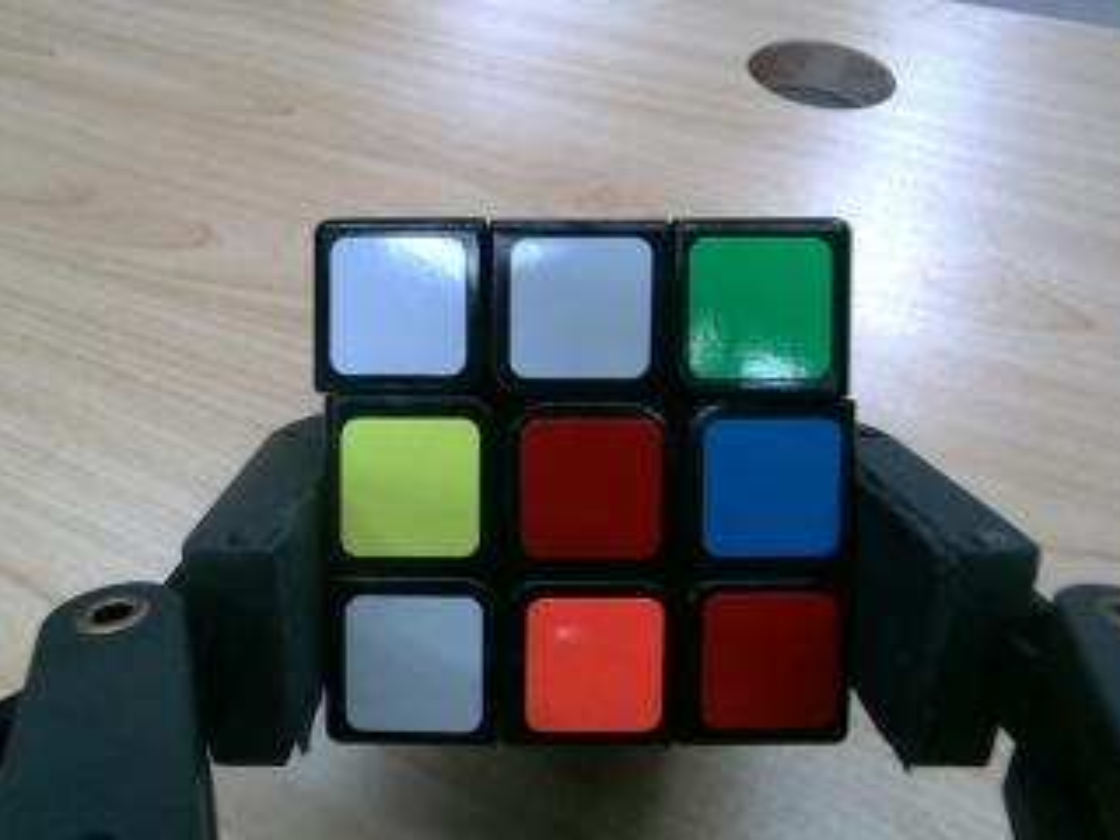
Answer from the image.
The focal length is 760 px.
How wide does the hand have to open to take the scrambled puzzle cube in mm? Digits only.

55

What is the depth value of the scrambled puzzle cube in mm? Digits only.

80

